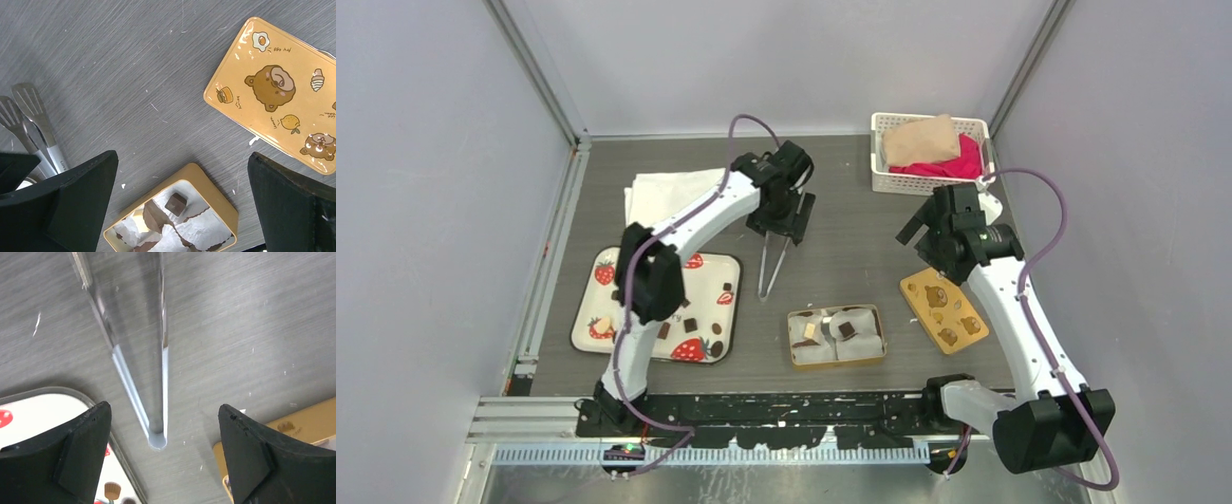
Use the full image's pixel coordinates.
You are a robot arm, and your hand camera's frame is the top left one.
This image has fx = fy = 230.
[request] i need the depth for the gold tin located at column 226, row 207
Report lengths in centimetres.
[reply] Roughly 31.5 centimetres.
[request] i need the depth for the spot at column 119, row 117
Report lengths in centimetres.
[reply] Roughly 35.9 centimetres.
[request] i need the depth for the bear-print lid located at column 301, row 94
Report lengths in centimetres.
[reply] Roughly 25.2 centimetres.
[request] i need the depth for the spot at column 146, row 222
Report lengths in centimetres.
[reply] Roughly 36.2 centimetres.
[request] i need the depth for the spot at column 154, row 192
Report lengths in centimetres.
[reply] Roughly 33.3 centimetres.
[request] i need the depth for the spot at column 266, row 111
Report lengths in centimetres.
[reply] Roughly 27.1 centimetres.
